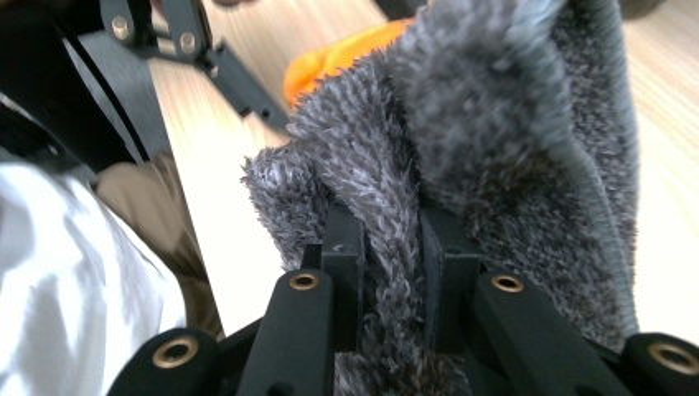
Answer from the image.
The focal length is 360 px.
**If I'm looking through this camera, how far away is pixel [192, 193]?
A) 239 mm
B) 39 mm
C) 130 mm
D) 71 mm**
A)

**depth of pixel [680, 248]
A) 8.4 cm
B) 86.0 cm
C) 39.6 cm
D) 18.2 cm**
D)

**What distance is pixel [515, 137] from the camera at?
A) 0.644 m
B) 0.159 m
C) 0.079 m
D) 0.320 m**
C)

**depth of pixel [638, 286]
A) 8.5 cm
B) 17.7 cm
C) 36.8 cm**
B)

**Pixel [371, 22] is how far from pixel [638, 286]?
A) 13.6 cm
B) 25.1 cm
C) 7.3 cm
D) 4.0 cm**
B)

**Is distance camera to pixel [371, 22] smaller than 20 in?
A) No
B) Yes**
B)

